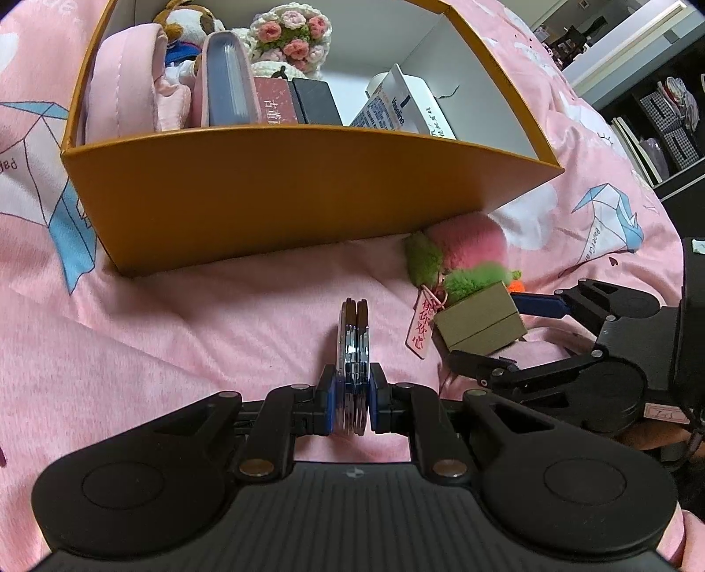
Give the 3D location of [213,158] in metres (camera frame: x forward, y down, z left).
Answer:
(0.094, -0.044, 0.046)

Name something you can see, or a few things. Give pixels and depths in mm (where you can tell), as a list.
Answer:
- pink bedspread [176,333]: 153 mm
- Vaseline tube [388,110]: 150 mm
- plush dog [190,27]
- orange box [282,188]: 131 mm
- crochet bouquet [291,36]: 177 mm

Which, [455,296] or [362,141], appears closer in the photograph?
[362,141]

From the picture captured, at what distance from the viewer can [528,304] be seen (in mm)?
232

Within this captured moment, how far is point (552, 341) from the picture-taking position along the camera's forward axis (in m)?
0.229

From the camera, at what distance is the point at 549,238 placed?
0.305 meters

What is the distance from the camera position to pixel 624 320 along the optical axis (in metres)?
0.161

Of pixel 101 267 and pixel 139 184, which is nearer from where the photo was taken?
pixel 139 184

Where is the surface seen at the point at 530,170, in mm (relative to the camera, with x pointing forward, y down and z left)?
(188, -84, -119)

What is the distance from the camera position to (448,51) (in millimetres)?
258

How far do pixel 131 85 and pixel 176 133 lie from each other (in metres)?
0.031

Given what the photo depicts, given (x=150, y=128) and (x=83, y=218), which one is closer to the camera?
(x=150, y=128)

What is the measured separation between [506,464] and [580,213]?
33.4 centimetres

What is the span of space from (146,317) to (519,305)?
25.5cm

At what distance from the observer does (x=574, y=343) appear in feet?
0.715

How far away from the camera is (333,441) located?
0.172m

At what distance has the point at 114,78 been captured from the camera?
68 millimetres

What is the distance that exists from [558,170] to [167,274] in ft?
0.910
